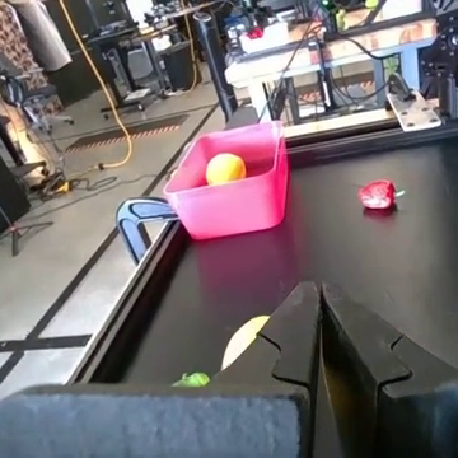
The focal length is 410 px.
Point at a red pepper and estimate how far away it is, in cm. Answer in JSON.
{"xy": [375, 195], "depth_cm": 43.7}
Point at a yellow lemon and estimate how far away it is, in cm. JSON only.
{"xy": [225, 171], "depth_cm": 53.7}
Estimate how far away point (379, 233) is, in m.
0.406
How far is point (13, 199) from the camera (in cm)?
307.4
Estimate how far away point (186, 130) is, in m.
4.088
